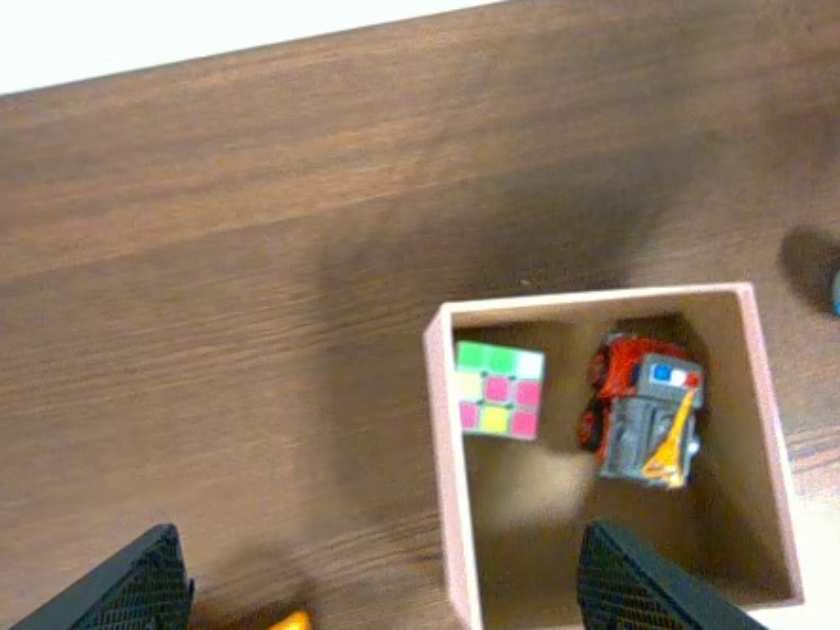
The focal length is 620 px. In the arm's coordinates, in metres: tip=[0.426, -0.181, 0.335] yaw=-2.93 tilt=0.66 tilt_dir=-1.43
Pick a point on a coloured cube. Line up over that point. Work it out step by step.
Coloured cube: pixel (498, 371)
Going straight down, the gripper lands at: (362, 482)
Error right in the image ≈ 0.084 m
Error up in the image ≈ 0.071 m
Image right, in the arm's axes = (cos(yaw), sin(yaw)) = (cos(-2.93), sin(-2.93)) = (-0.978, -0.210)
Image up, in the arm's axes = (-sin(yaw), cos(yaw)) = (0.210, -0.978)
Move = error right * image right + error up * image up = 0.084 * (-0.978, -0.210) + 0.071 * (0.210, -0.978) = (-0.067, -0.087) m
Goal = tip + move = (0.426, -0.181) + (-0.067, -0.087) = (0.359, -0.268) m
Length of the move = sqrt((-0.067)^2 + (-0.087)^2) = 0.110 m
Lined up before the move (within 0.02 m)? 0.110 >= 0.02, so no
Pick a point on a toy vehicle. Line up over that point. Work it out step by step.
Toy vehicle: pixel (646, 375)
Going straight down, the gripper lands at: (362, 482)
Error right in the image ≈ 0.175 m
Error up in the image ≈ 0.069 m
Image right, in the arm's axes = (cos(yaw), sin(yaw)) = (cos(-2.93), sin(-2.93)) = (-0.978, -0.210)
Image up, in the arm's axes = (-sin(yaw), cos(yaw)) = (0.210, -0.978)
Move = error right * image right + error up * image up = 0.175 * (-0.978, -0.210) + 0.069 * (0.210, -0.978) = (-0.157, -0.104) m
Goal = tip + move = (0.426, -0.181) + (-0.157, -0.104) = (0.269, -0.285) m
Length of the move = sqrt((-0.157)^2 + (-0.104)^2) = 0.188 m
Lined up before the move (within 0.02 m)? 0.188 >= 0.02, so no
